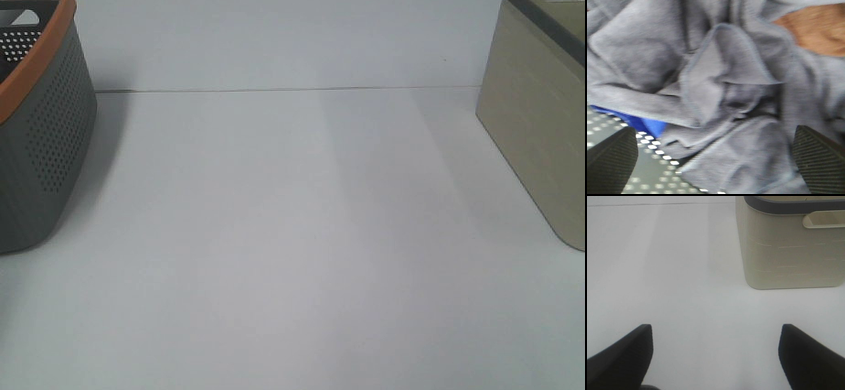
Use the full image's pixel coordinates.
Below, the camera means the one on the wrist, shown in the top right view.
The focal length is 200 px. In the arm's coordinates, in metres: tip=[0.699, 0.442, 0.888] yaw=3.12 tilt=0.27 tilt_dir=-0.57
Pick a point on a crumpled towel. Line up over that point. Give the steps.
Crumpled towel: pixel (719, 81)
Spot straight below the gripper: (735, 97)
Gap right in the image ≈ -0.014 m
Gap up in the image ≈ 0.021 m
Image right, in the arm's axes = (cos(yaw), sin(yaw)) = (cos(3.12), sin(3.12)) = (-1.000, 0.022)
Image up, in the arm's axes = (-sin(yaw), cos(yaw)) = (-0.022, -1.000)
Move = gap right × image right + gap up × image up = -0.014 × (-1.000, 0.022) + 0.021 × (-0.022, -1.000) = (0.014, -0.021) m
New position = tip + move = (0.699, 0.442) + (0.014, -0.021) = (0.713, 0.421) m
Length of the move = √(0.014² + (-0.021)²) = 0.025 m
Lined up to begin with (within 0.02 m)? 0.025 ≥ 0.02, so no
